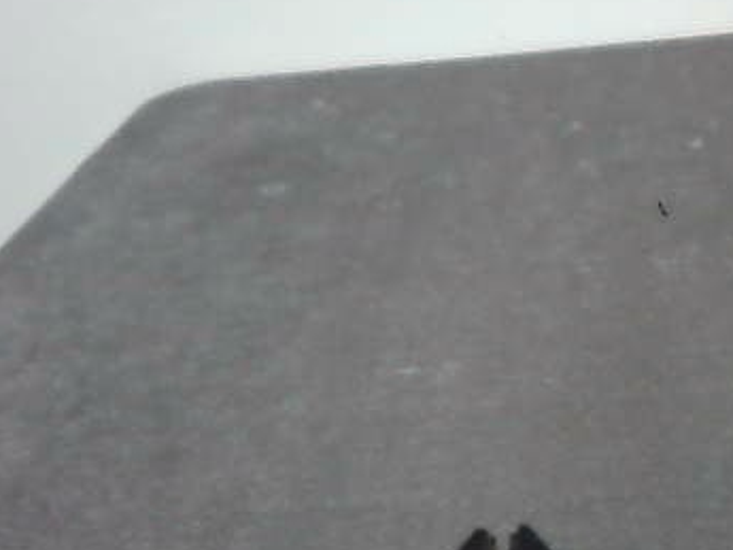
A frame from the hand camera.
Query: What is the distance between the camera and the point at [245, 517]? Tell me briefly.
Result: Somewhere near 316 millimeters.
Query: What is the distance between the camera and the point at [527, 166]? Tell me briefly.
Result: Somewhere near 526 millimeters.
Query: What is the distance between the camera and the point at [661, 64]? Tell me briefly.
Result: Somewhere near 642 millimeters.
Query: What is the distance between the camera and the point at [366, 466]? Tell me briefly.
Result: Somewhere near 327 millimeters.
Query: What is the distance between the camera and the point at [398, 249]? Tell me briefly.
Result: Somewhere near 465 millimeters.
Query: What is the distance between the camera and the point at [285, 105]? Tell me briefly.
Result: Somewhere near 686 millimeters.
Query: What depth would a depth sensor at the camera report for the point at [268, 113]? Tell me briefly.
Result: I'd say 673 millimeters.
